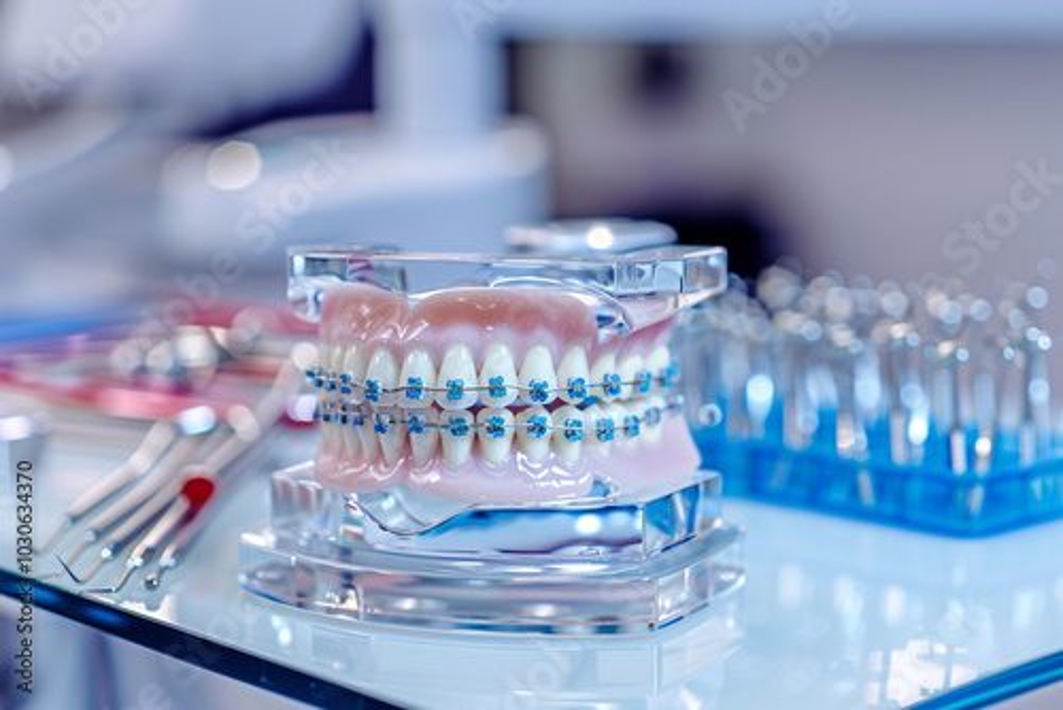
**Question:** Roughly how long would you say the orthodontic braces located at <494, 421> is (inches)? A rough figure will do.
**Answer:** I'd say 2 inches.

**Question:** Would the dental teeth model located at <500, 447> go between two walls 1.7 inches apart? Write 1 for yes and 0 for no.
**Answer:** 0

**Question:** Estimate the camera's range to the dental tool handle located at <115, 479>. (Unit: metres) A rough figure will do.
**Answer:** Maybe 0.37 metres.

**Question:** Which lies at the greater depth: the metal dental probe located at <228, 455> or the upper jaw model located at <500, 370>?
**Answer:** The farther one is the metal dental probe.

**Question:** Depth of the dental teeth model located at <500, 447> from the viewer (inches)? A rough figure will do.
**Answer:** Somewhere near 12 inches.

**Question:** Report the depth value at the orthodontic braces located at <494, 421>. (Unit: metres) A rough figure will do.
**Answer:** I'd estimate 0.31 metres.

